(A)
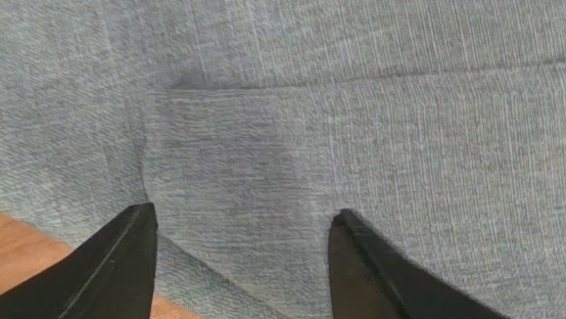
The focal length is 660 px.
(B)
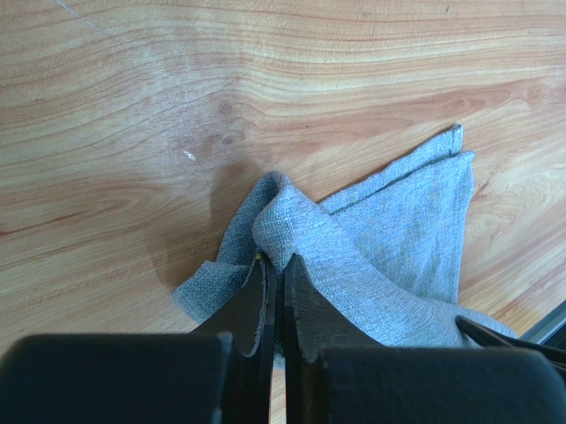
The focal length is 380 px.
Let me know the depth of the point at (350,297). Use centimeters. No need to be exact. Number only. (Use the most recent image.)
16
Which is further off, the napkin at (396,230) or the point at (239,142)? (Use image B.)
napkin at (396,230)
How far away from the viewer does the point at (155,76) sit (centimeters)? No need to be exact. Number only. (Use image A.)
19
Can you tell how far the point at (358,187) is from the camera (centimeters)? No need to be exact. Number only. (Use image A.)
20
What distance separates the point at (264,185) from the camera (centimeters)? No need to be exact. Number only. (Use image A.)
20
